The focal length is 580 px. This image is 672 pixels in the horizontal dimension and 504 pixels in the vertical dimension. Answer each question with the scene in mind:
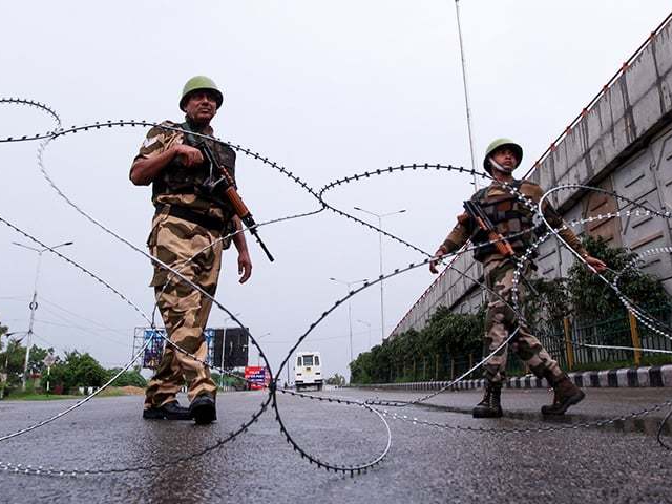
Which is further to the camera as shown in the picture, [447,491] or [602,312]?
[602,312]

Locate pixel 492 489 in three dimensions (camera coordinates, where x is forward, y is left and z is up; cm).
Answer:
(138, -38, -57)

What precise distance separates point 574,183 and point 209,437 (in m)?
11.9

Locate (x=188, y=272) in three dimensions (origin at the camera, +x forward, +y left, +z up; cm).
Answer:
(325, 82, -11)

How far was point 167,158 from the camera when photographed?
3.06m

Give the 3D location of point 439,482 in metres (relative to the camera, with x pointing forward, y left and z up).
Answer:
(1.49, -0.27, -0.60)

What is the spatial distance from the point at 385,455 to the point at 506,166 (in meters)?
2.70

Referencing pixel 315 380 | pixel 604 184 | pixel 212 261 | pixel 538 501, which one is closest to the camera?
pixel 538 501

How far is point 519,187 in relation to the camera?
12.3 ft

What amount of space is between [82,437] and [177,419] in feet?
2.26

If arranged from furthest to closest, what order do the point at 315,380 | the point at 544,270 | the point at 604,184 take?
the point at 315,380 → the point at 544,270 → the point at 604,184

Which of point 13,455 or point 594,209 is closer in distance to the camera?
point 13,455

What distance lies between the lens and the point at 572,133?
13067 mm

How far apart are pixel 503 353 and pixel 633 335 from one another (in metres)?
5.57

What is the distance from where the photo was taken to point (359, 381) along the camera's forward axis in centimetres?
5093

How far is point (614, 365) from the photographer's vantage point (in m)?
9.22

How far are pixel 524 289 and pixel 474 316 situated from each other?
1226 centimetres

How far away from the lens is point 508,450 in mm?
2005

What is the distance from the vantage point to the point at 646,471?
4.92 feet

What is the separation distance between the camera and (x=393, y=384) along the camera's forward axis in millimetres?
29303

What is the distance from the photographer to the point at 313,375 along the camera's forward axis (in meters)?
36.5

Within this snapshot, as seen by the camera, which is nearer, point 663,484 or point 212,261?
point 663,484

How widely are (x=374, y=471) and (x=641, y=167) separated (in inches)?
436
